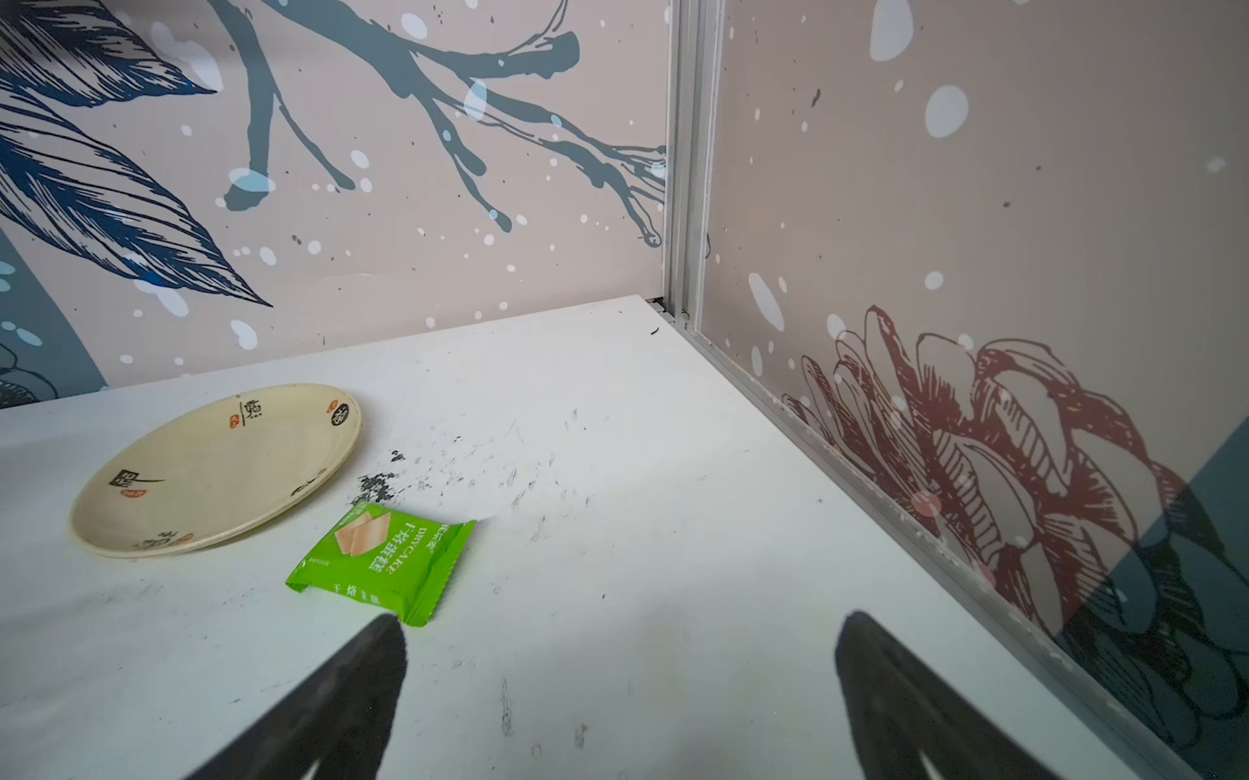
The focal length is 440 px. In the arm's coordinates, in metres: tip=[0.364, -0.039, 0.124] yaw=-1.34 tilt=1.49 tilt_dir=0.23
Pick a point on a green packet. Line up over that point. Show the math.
Green packet: pixel (384, 559)
Spot straight below the gripper: below the image
Gap right in the image ~ -0.121 m
Gap up in the image ~ 0.093 m
Image right, in the arm's axes = (cos(yaw), sin(yaw)) = (cos(-1.34), sin(-1.34)) = (0.229, -0.973)
Image up, in the arm's axes = (-sin(yaw), cos(yaw)) = (0.973, 0.229)
Move = gap right * image right + gap up * image up = -0.121 * (0.229, -0.973) + 0.093 * (0.973, 0.229) = (0.063, 0.139) m
Target = tip + move = (0.364, -0.039) + (0.063, 0.139) = (0.427, 0.100) m
Length of the move = sqrt(0.063**2 + 0.139**2) = 0.153 m
Lined up already (within 0.02 m)? 0.153 >= 0.02, so no
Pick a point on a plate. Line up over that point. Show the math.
Plate: pixel (244, 456)
Spot straight below the gripper: below the image
Gap right in the image ~ -0.264 m
Gap up in the image ~ 0.186 m
Image right, in the arm's axes = (cos(yaw), sin(yaw)) = (cos(-1.34), sin(-1.34)) = (0.229, -0.973)
Image up, in the arm's axes = (-sin(yaw), cos(yaw)) = (0.973, 0.229)
Move = gap right * image right + gap up * image up = -0.264 * (0.229, -0.973) + 0.186 * (0.973, 0.229) = (0.121, 0.299) m
Target = tip + move = (0.364, -0.039) + (0.121, 0.299) = (0.485, 0.260) m
Length of the move = sqrt(0.121**2 + 0.299**2) = 0.323 m
Lined up already (within 0.02 m)? 0.323 >= 0.02, so no
